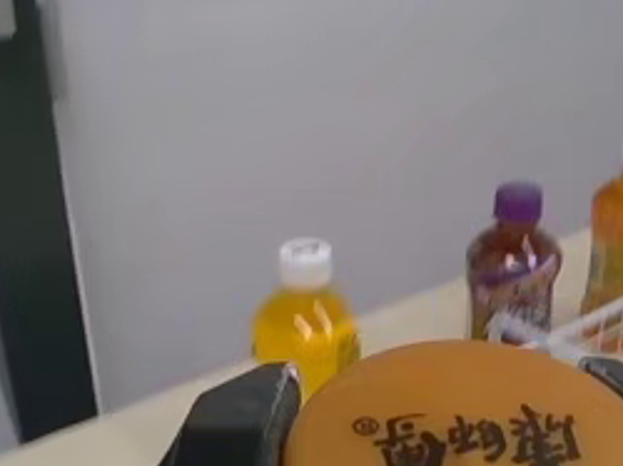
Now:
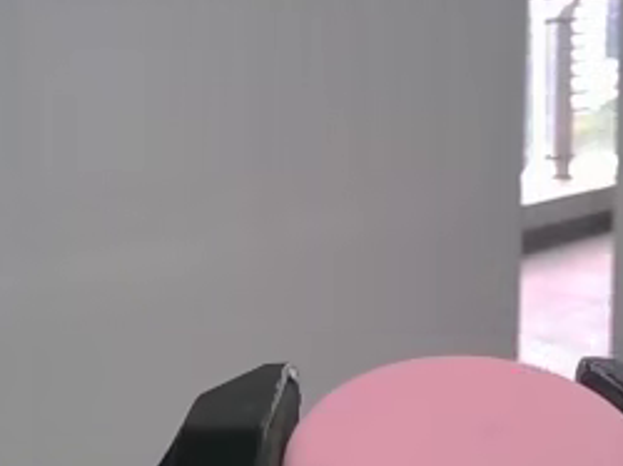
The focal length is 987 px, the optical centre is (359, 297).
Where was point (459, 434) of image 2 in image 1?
moved
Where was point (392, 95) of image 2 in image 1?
out of view
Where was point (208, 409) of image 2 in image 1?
on the gripper
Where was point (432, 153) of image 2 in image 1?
out of view
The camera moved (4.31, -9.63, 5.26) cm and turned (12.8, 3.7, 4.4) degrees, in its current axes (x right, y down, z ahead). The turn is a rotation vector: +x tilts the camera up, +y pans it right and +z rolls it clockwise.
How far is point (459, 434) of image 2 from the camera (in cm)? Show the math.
Match in image 1: it moved, so can't triangulate
Depth by eye ≈ 8.3 cm
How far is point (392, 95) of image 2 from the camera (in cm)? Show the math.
Match in image 1: out of view, so can't triangulate
Depth by eye ≈ 85.8 cm
